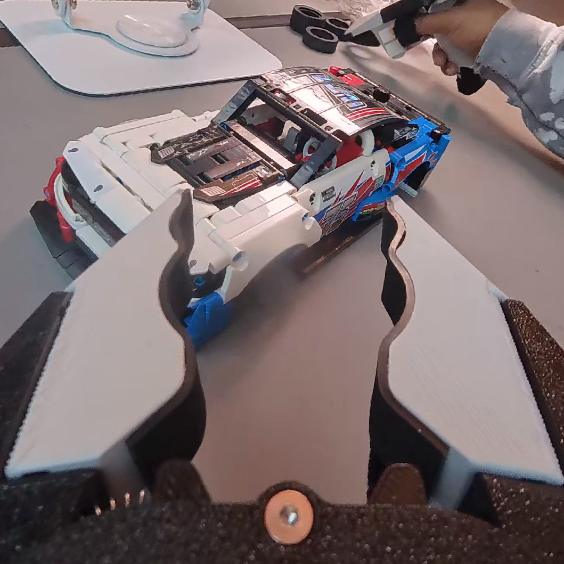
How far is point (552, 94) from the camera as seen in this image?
1.266 ft

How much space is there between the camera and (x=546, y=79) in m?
0.385

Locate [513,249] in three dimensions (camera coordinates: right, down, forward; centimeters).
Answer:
(18.0, -2.7, 32.4)

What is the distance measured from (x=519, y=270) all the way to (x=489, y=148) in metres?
0.188

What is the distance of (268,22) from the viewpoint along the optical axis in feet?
1.684

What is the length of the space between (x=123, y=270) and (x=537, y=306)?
0.924 ft

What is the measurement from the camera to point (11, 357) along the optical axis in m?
0.080

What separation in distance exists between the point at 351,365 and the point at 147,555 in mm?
176

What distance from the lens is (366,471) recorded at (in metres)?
0.188

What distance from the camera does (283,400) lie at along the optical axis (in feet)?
0.653

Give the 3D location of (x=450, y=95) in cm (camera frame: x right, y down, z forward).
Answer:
(21.0, -23.3, 50.4)

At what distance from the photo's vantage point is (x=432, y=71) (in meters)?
0.543

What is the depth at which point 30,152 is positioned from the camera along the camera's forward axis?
257mm

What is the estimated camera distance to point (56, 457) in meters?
0.065

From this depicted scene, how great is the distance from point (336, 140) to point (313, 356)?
0.115 m

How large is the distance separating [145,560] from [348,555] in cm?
2.3

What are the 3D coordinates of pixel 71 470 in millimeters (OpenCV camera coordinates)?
(-29, 26, 64)
